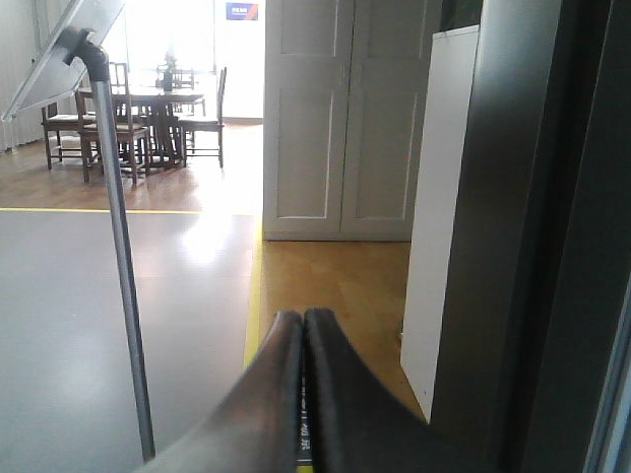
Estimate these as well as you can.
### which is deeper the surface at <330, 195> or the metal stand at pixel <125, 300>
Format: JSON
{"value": "surface at <330, 195>"}

